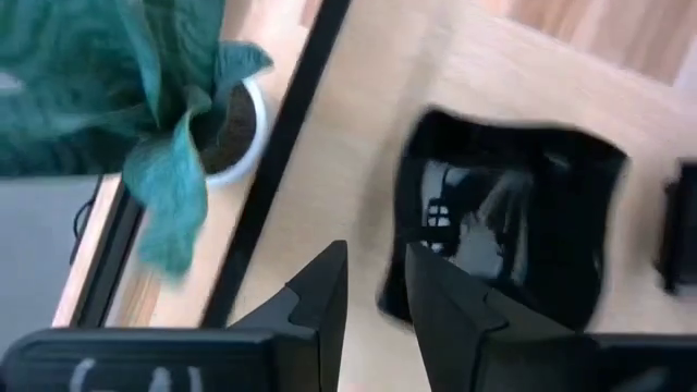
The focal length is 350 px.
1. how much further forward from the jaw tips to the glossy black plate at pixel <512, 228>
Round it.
about 4 cm
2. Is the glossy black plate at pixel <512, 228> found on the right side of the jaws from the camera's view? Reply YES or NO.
YES
